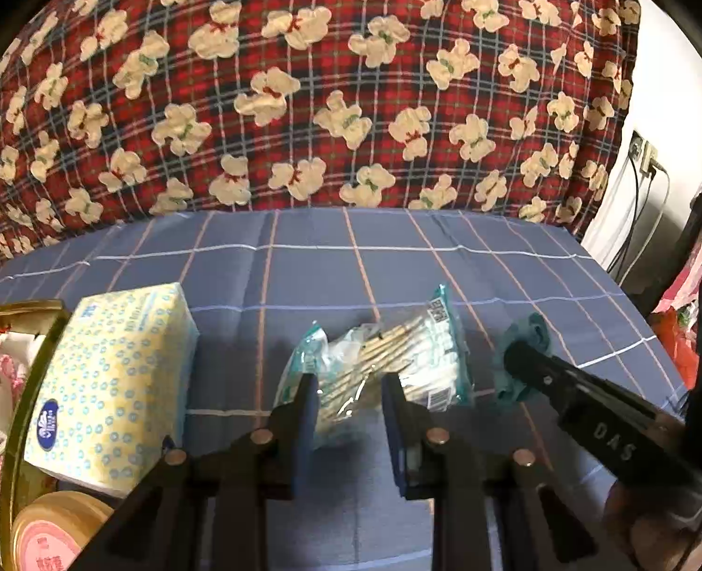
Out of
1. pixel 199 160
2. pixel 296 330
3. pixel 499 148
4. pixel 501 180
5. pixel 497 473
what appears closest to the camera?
pixel 497 473

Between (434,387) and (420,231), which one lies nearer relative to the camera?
(434,387)

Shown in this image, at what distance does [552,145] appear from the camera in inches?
13.85

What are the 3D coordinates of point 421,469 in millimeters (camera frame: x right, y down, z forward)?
(19, 49, 65)

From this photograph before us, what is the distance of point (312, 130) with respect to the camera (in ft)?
1.025

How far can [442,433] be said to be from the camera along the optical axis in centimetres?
7.4

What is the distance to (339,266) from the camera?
27.6 cm

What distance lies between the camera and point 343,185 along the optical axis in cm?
37.5

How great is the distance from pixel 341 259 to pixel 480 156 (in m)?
0.271

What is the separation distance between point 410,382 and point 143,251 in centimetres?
31.9

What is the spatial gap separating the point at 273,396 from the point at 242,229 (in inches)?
8.70

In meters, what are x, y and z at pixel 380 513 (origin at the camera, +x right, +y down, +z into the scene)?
(0.016, 0.115, 0.112)

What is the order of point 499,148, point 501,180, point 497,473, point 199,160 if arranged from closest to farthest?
point 497,473 → point 199,160 → point 499,148 → point 501,180

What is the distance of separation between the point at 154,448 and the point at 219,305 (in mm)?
142

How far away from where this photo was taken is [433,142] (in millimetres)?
347

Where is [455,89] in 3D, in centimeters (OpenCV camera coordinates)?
(13.6, -26.1, 29.7)

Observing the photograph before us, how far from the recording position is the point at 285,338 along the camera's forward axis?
19.9 centimetres

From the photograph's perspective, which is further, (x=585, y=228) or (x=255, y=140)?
(x=585, y=228)

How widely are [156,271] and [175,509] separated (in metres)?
0.271

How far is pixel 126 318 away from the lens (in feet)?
0.416

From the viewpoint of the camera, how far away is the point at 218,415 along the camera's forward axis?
14.6 centimetres

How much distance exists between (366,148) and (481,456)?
35.9 centimetres

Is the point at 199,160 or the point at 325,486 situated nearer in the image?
the point at 325,486
